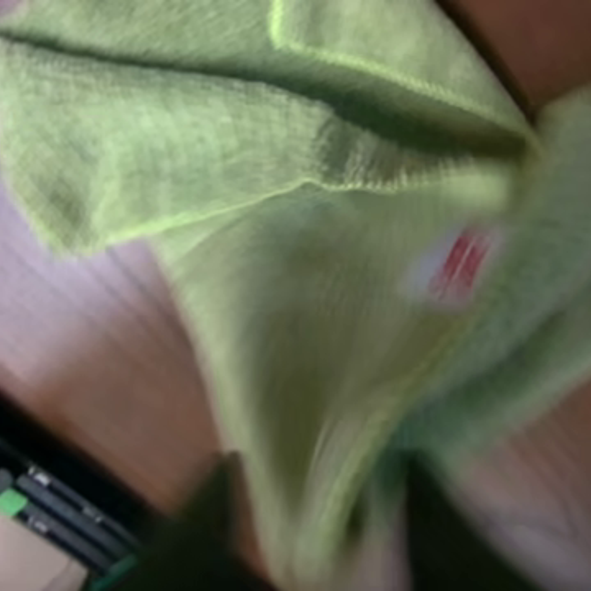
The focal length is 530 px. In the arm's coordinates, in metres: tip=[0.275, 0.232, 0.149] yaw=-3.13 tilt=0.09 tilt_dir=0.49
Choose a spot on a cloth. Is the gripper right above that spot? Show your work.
Cloth: at (386, 229)
Spot straight below the gripper: (340, 212)
Offset right in the image ≈ 0.020 m
Offset up in the image ≈ -0.006 m
Image right, in the arm's axes = (cos(yaw), sin(yaw)) = (cos(-3.13), sin(-3.13)) = (-1.000, -0.012)
Image up, in the arm's axes = (-sin(yaw), cos(yaw)) = (0.012, -1.000)
Move = offset right × image right + offset up × image up = 0.020 × (-1.000, -0.012) + (-0.006) × (0.012, -1.000) = (-0.020, 0.006) m
Goal = tip + move = (0.275, 0.232) + (-0.020, 0.006) = (0.255, 0.238) m
Distance to move = √((-0.020)² + 0.006²) = 0.021 m
Lined up (within 0.02 m)? 0.021 ≥ 0.02, so no
